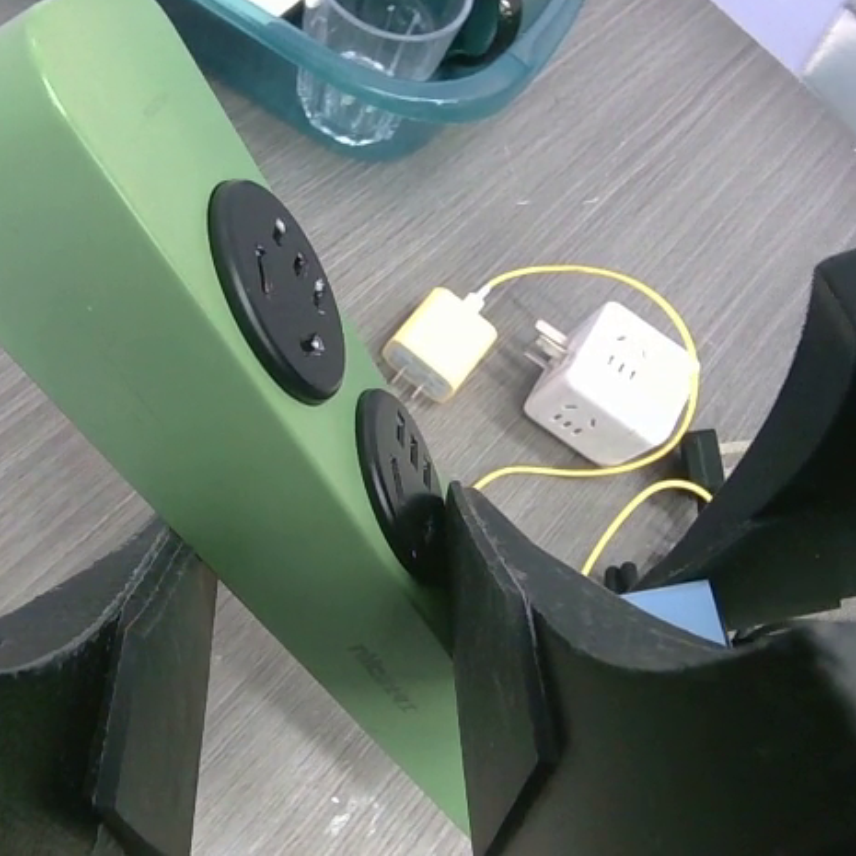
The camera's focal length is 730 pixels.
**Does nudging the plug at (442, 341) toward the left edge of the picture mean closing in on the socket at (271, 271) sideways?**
Yes.

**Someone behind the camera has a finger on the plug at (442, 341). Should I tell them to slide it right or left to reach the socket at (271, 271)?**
Left.

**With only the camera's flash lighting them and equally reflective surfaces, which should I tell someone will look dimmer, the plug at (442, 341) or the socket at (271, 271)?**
The plug.

